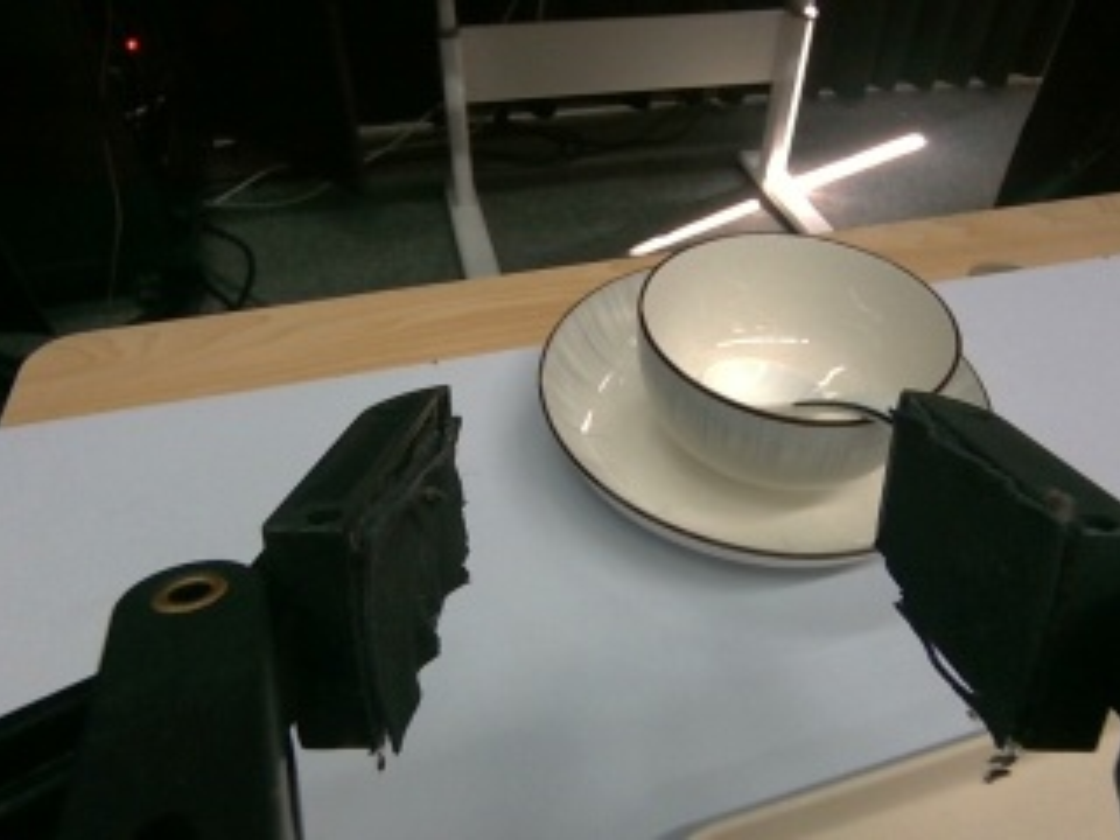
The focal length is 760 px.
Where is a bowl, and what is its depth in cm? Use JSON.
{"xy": [796, 327], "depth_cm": 32.0}
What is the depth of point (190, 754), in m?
0.051
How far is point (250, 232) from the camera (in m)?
1.680
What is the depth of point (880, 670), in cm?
25.0
